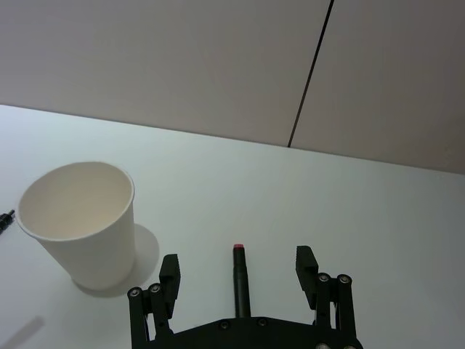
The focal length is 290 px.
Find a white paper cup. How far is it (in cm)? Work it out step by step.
Pixel: (79, 221)
Edge pixels: (47, 173), (133, 262)
Apparent size = √((133 − 47)² + (262 − 173)²) = 124 px
Real size ≈ 12.1 cm
Distance from the camera = focal length × real size ÷ apparent size = 290 × 12.1 ÷ 124 = 28.3 cm
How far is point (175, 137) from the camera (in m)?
0.489
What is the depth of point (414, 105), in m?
0.420
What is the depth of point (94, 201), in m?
0.283
